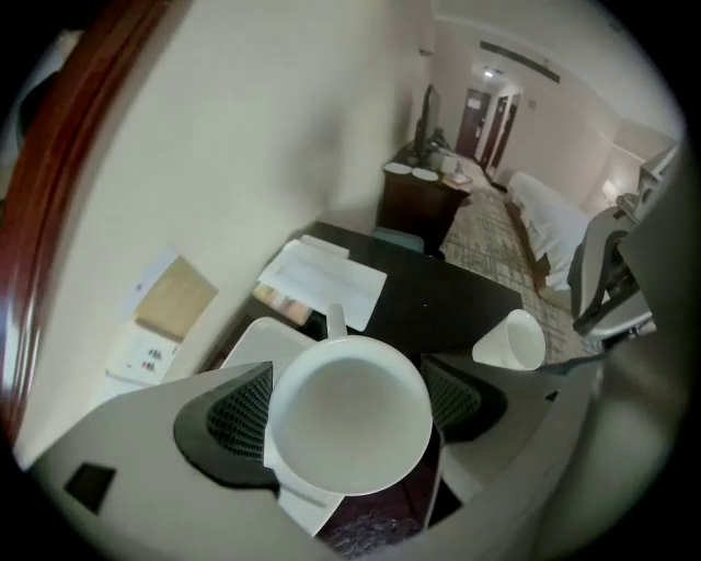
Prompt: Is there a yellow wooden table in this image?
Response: no

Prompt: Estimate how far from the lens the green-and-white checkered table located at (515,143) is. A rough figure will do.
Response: green-and-white checkered table not visible

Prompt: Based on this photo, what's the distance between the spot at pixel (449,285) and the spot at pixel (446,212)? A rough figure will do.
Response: 0.77 m

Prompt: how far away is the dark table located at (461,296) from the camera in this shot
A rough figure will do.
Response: 0.29 m

